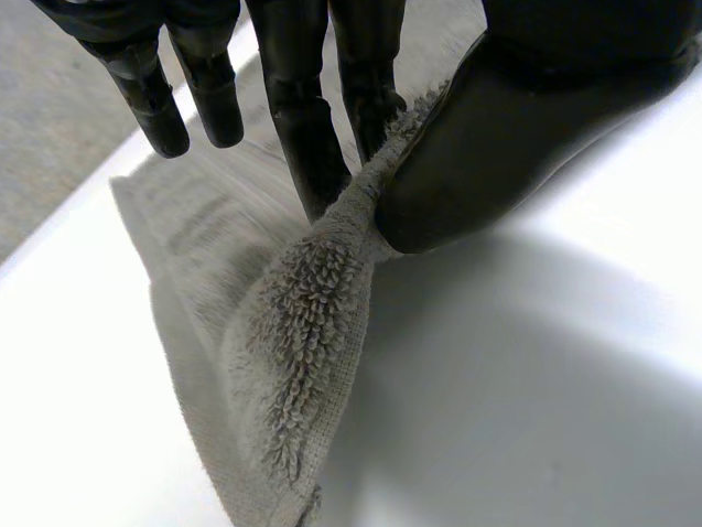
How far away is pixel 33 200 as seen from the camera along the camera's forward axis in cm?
57.0

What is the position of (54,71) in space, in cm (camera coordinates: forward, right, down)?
(54.1, -37.2, -24.1)

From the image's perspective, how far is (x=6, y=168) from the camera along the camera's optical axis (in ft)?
1.783

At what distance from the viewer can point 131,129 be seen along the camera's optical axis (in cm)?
60.8

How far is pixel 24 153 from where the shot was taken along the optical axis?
21.65 inches

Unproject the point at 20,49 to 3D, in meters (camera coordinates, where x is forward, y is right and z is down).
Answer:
(0.518, -0.395, -0.257)

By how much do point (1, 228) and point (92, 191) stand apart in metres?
0.138

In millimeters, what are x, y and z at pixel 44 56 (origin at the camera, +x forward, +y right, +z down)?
(531, -377, -255)

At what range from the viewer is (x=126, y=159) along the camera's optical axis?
545 millimetres

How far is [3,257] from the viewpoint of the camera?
22.46 inches

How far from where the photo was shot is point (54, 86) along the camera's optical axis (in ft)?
1.789

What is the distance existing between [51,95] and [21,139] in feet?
0.220

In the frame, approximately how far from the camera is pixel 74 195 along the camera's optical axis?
57.7cm

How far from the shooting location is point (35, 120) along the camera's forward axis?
1.788ft

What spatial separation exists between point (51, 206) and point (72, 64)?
187 mm
